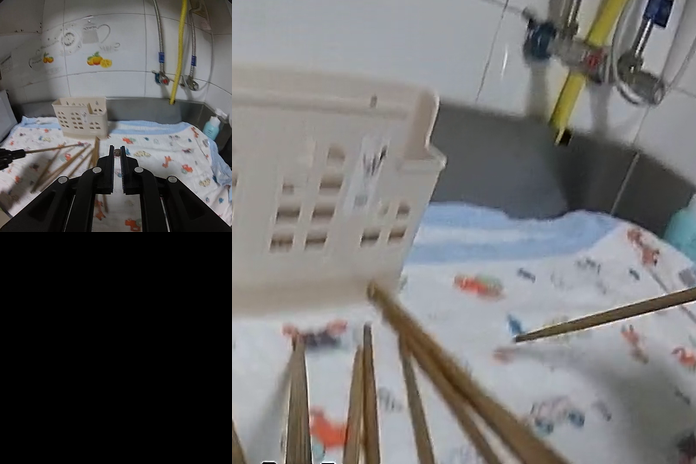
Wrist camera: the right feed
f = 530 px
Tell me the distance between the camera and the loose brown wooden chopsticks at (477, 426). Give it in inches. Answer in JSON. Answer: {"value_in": 12}
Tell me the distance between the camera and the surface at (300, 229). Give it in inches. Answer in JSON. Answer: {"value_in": 12}
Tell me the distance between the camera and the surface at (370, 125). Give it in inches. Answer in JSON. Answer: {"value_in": 11}
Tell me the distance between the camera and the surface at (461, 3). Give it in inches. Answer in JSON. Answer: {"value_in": 18}
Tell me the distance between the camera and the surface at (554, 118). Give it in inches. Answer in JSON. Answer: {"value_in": 24}
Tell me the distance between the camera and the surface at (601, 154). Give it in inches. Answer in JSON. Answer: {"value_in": 27}
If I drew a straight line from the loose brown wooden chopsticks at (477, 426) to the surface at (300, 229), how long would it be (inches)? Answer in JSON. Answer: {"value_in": 6}
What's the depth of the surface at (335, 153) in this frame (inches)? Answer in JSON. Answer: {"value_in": 11}
